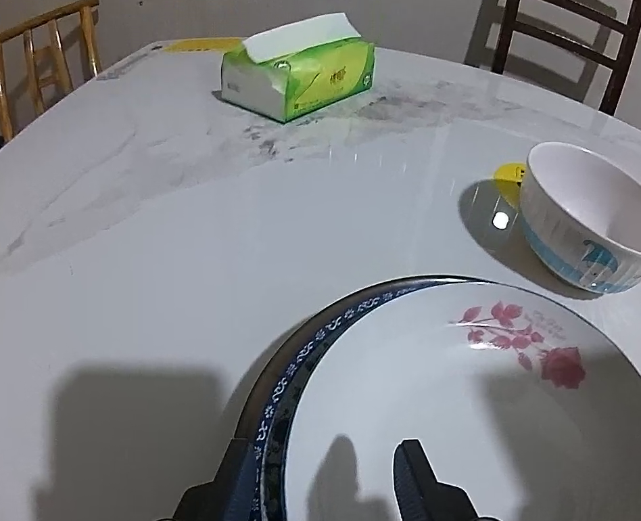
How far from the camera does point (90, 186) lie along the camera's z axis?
316mm

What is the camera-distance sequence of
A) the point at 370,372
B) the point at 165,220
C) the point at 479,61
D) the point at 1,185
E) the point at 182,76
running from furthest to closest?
the point at 479,61 → the point at 182,76 → the point at 1,185 → the point at 165,220 → the point at 370,372

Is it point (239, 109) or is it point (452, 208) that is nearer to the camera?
point (452, 208)

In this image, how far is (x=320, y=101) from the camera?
15.23 inches

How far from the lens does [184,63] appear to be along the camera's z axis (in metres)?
0.532

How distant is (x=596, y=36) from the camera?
33.14 inches

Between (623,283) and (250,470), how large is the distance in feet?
0.765

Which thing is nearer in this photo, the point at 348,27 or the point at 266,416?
the point at 266,416

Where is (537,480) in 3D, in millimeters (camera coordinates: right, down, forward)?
(101, 96, 152)

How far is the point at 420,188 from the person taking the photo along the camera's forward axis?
1.013ft

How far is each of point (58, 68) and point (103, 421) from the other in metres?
1.333

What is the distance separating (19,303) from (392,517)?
0.261 m

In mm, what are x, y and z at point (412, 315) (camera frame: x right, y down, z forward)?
(40, 23, 178)

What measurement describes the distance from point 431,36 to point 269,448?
45.34 inches

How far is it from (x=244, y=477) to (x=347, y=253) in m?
0.175

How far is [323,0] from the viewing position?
987 mm

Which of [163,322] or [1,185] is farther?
[1,185]

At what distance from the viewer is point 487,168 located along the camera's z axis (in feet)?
1.110

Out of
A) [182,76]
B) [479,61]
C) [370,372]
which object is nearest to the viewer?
[370,372]

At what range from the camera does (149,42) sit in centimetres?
113.7

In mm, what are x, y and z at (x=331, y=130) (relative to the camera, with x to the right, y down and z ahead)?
(10, -120, 369)

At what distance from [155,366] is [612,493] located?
23.5cm

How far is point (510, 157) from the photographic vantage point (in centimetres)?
35.8
